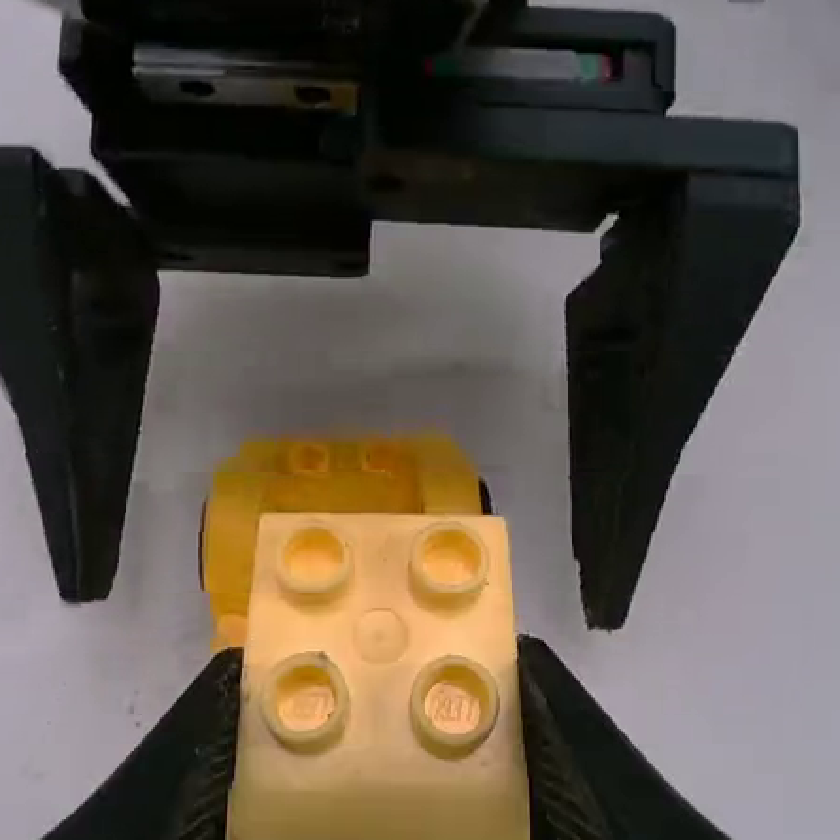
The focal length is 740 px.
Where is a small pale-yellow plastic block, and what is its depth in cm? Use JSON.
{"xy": [380, 718], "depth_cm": 8.0}
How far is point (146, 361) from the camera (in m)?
0.16
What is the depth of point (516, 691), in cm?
8.2
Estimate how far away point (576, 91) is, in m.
0.11
